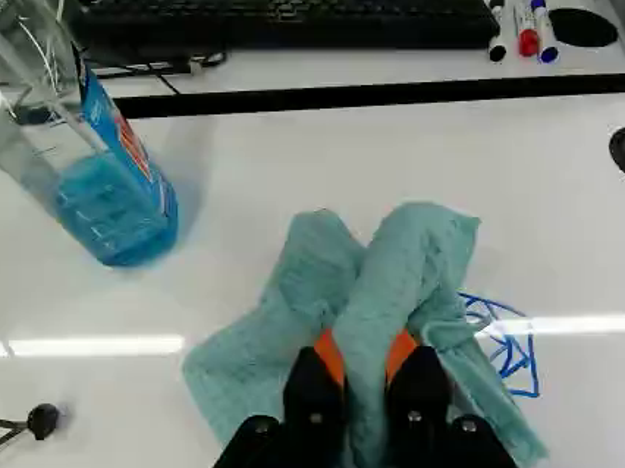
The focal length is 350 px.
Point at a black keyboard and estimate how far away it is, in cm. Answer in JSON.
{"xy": [154, 22], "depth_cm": 35.0}
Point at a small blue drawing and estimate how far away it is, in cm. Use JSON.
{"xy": [514, 355], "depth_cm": 21.4}
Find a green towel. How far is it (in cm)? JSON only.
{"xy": [327, 282], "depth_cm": 20.0}
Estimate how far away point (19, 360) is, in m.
0.21
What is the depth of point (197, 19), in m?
0.35
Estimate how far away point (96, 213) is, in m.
0.20
